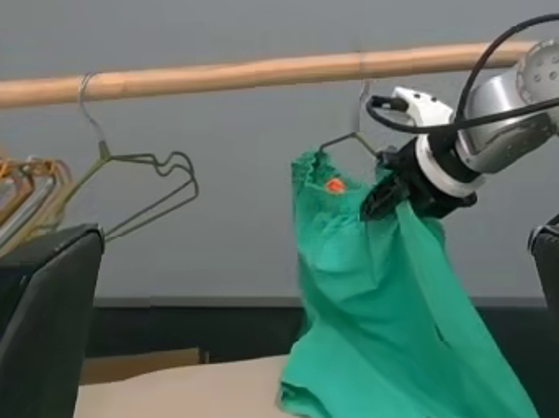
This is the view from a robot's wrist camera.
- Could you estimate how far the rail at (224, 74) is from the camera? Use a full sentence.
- From where the picture was taken, the rail at (224, 74) is about 68.6 cm away.
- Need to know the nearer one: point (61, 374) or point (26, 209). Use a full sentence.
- Point (61, 374) and point (26, 209) differ in depth, and the closer of them is point (61, 374).
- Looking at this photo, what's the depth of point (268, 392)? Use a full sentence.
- As far as I can tell, point (268, 392) is 65.1 cm from the camera.
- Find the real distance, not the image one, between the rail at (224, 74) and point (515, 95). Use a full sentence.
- From the rail at (224, 74) to point (515, 95) it is 31.0 cm.
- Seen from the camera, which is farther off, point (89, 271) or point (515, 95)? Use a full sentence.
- Of the pair point (89, 271) and point (515, 95), the one farther out is point (515, 95).
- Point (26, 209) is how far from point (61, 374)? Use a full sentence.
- Point (26, 209) lies at a distance from point (61, 374) of about 64.7 cm.
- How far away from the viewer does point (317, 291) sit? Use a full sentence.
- The camera depth at point (317, 291) is 64.5 cm.
